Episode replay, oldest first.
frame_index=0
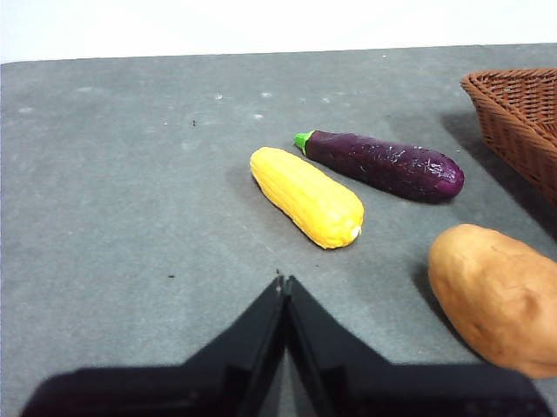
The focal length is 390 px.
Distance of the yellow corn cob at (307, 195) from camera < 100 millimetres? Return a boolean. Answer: false
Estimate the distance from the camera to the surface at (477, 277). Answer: around 205 millimetres
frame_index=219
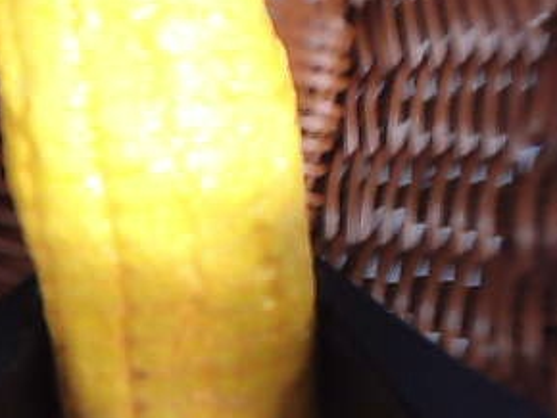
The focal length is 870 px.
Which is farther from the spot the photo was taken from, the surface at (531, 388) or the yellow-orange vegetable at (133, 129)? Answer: the surface at (531, 388)
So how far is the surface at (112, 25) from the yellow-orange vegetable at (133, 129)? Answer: around 12 millimetres
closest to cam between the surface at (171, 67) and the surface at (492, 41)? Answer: the surface at (171, 67)
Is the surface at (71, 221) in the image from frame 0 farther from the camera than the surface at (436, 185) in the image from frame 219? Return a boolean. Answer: true
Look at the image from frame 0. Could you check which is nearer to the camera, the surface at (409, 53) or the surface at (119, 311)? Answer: the surface at (119, 311)
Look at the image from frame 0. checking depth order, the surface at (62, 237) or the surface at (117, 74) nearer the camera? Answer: the surface at (62, 237)
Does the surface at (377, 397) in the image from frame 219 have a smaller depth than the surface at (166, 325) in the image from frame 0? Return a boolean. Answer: true
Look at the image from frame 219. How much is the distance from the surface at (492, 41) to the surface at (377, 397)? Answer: around 134 millimetres
